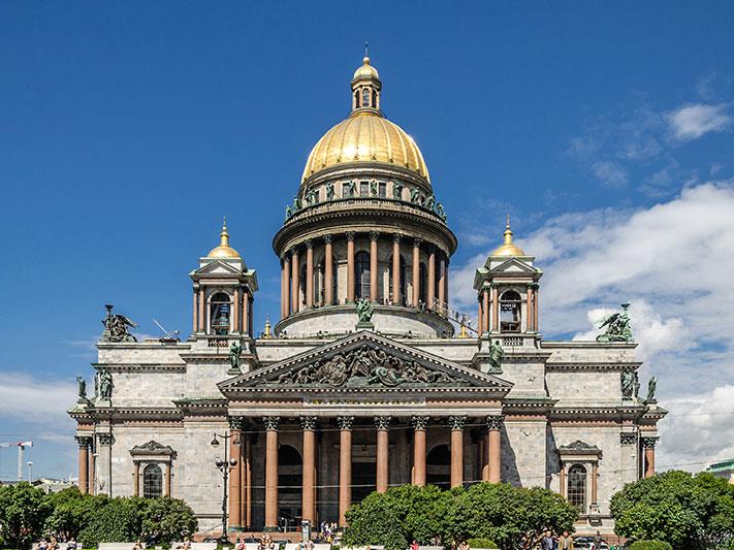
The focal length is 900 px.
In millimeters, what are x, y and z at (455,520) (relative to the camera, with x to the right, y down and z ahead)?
(4878, 13504, 49244)

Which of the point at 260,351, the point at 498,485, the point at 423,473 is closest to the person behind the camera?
the point at 498,485

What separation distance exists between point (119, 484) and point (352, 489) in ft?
60.3

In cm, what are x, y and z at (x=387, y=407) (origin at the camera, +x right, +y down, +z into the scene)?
(145, 930, 6304)

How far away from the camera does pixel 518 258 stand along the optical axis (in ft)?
233

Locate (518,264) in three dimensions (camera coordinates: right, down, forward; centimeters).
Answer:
(1192, -80, 7044)

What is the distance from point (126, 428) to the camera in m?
70.4

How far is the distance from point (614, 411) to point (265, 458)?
26763 mm

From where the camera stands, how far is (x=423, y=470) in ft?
204

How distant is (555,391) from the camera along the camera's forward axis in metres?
70.7

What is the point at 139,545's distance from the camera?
46.5m

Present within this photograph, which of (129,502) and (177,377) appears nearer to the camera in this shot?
(129,502)

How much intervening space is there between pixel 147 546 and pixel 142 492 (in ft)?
52.1

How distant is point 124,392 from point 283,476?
576 inches

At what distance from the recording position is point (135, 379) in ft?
235

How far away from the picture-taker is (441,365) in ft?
208

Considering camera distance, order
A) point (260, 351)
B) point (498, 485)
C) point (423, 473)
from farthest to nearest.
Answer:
point (260, 351), point (423, 473), point (498, 485)

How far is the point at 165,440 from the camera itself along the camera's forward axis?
7011 cm

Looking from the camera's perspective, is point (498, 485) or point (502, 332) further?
point (502, 332)

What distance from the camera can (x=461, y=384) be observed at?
62.9 metres

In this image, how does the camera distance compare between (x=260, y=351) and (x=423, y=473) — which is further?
(x=260, y=351)

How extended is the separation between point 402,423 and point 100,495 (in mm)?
21854

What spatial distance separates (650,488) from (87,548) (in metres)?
31.7
